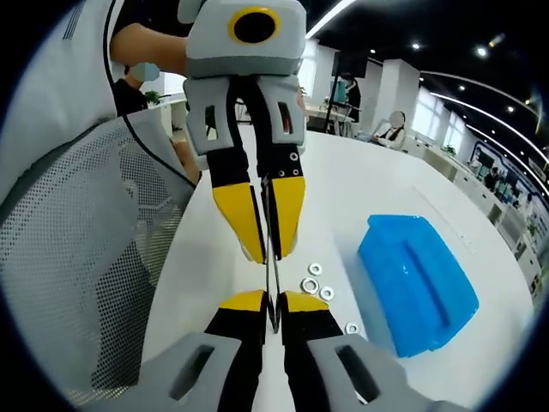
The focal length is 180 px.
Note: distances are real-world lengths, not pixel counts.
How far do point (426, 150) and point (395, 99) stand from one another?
1627 millimetres

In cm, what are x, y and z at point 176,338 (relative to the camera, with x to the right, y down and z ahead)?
(-8.4, 10.9, 10.8)

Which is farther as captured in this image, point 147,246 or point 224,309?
point 147,246

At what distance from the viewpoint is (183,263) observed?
173mm

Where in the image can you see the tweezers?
(275, 324)

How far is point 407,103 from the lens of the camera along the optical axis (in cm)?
286.7

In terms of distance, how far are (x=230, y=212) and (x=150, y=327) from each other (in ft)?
0.451

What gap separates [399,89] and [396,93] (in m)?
0.131

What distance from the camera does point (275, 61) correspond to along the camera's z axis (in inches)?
3.56

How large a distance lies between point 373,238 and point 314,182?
0.647 ft

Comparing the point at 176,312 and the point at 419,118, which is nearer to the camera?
the point at 176,312

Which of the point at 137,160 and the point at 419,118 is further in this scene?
the point at 419,118

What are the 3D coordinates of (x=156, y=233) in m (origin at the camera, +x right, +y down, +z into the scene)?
(-0.170, 0.033, 0.217)

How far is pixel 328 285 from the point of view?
175 millimetres

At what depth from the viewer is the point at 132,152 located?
0.180 metres

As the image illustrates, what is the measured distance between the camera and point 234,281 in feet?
0.548

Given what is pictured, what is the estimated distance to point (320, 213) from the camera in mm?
275

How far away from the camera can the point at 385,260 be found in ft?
0.517
